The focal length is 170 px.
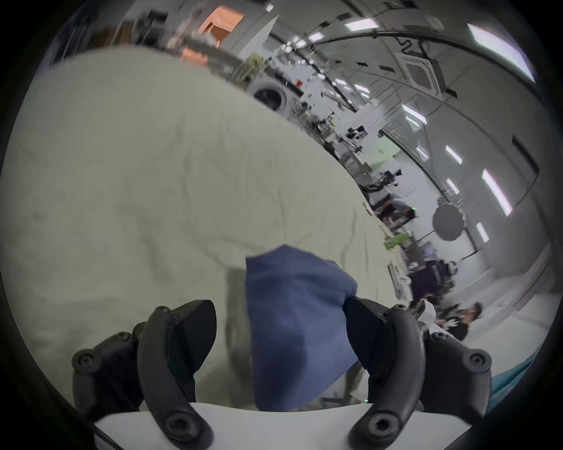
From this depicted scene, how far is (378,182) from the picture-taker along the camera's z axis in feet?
12.974

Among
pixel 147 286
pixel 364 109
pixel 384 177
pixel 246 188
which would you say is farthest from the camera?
pixel 364 109

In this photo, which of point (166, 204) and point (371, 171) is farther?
point (371, 171)

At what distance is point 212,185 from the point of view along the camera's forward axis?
231 millimetres

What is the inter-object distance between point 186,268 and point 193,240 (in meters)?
0.035

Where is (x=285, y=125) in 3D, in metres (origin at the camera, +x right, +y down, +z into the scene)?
(0.021, -0.564, 0.831)

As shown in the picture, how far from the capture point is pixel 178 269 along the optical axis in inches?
5.61

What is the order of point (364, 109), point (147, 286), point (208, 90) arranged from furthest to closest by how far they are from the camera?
point (364, 109)
point (208, 90)
point (147, 286)

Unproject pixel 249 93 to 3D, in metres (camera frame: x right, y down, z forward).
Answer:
(-0.383, -1.536, 1.504)

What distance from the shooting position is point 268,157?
0.415m

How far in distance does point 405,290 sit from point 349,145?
5.048 metres

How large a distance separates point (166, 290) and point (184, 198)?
0.115 metres

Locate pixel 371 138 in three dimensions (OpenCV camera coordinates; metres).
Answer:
(4.021, -3.931, 6.097)

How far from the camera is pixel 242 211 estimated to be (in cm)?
24.5

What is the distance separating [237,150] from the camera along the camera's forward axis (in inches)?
13.02

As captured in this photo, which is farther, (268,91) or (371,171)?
(371,171)

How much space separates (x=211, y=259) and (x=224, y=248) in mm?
24

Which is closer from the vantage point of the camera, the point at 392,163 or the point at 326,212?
the point at 326,212

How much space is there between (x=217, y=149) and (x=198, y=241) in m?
0.201

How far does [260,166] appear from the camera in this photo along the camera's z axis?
1.177ft

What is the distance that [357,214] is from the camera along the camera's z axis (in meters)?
0.734

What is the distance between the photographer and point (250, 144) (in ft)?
1.273

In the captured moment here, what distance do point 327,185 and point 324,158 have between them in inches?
17.01
